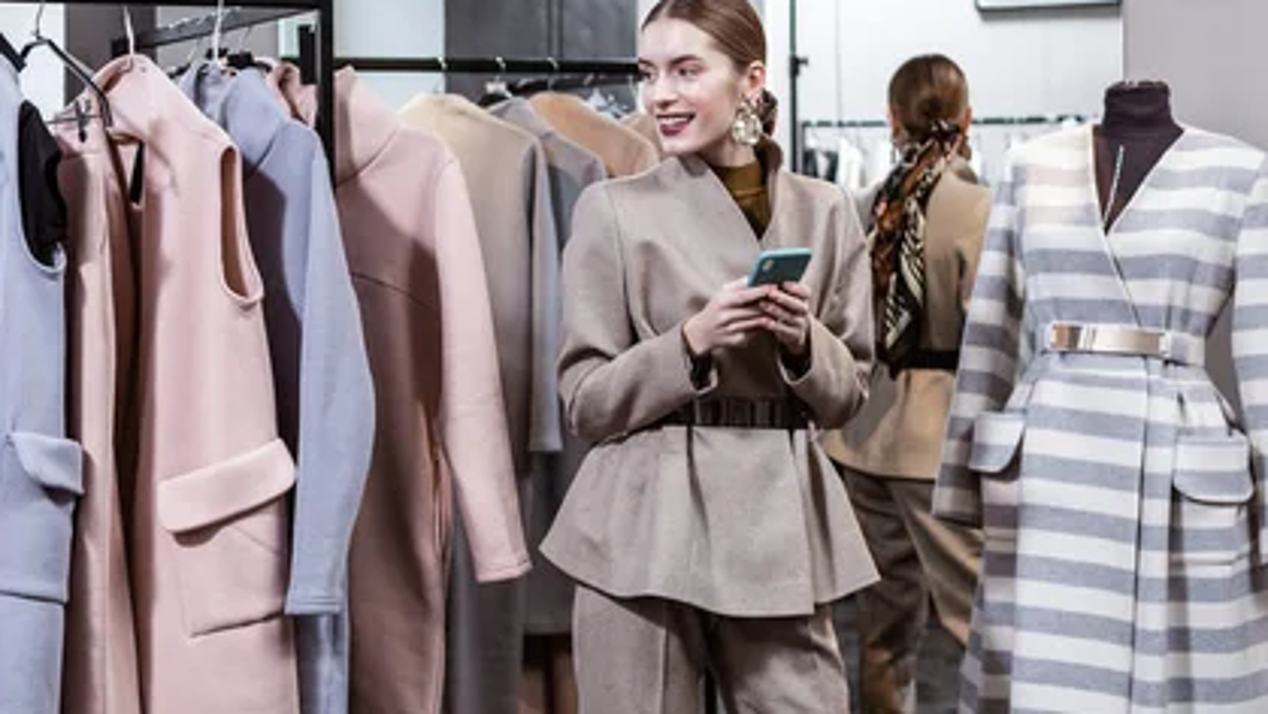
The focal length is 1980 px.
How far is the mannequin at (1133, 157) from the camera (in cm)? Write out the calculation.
Opposite edges: (1162, 81), (1106, 228)
Actual size: about 23.2 cm
Size in pixels = sqrt((1162 - 1106)^2 + (228 - 81)^2) = 157 px
Distance from the camera = focal length * actual size / size in pixels = 1980 * 23.2 / 157 = 292.6 cm
